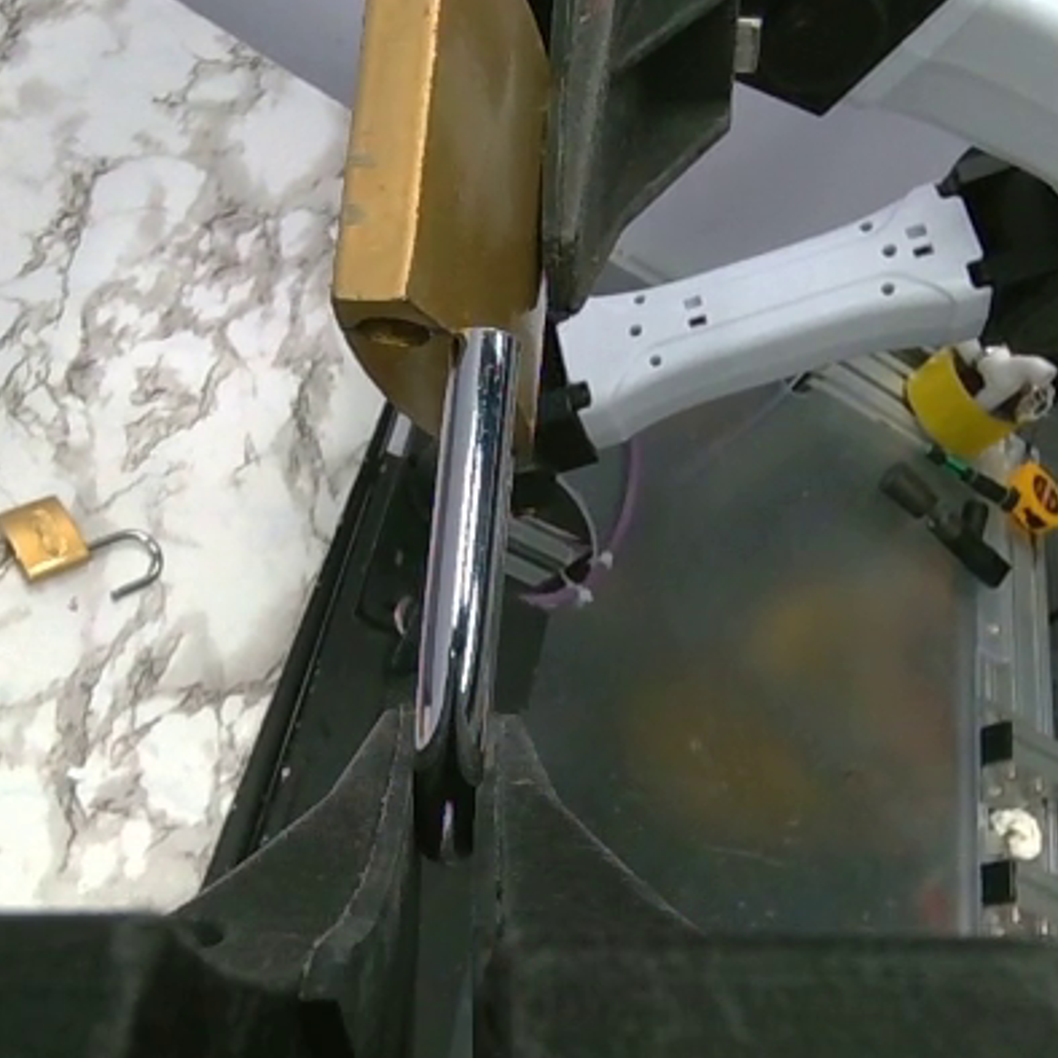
To fit around the rectangular brass padlock at (x=44, y=538), the fingers should spread 3.1 cm.
